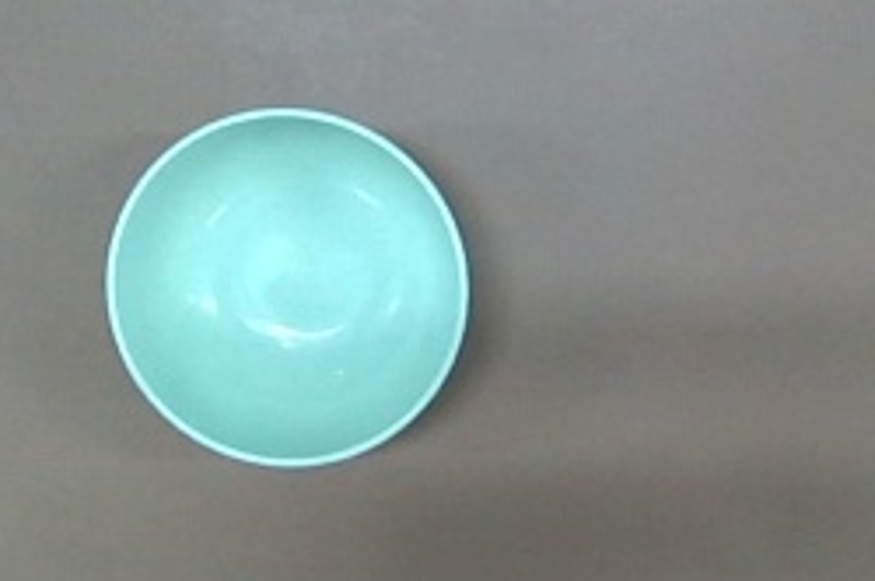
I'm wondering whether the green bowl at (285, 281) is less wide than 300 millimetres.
yep

